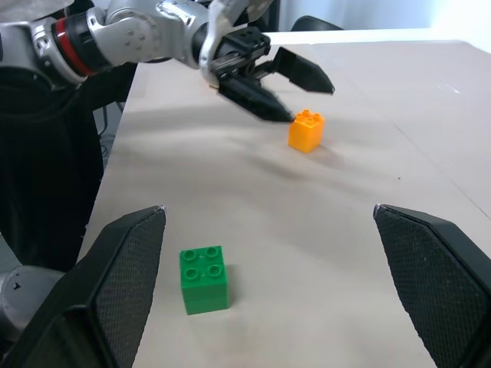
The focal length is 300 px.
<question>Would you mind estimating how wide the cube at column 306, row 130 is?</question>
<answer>It's about 4.2 centimeters across.</answer>
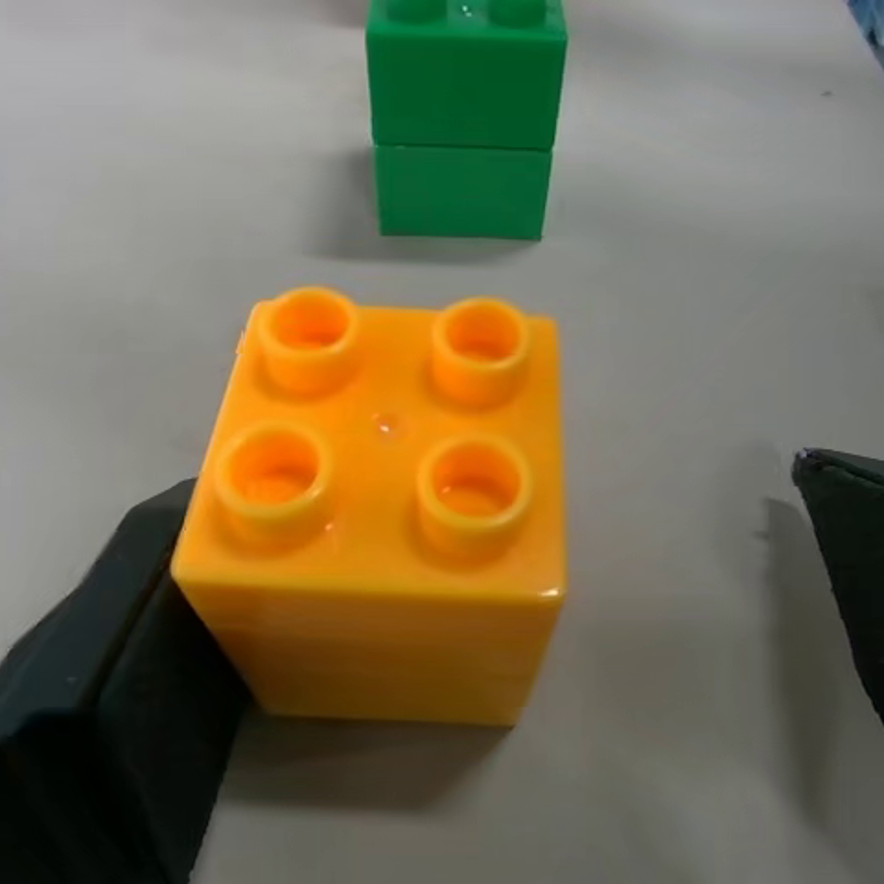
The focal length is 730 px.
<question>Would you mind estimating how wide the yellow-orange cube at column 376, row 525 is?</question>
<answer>It's about 3.3 centimeters across.</answer>
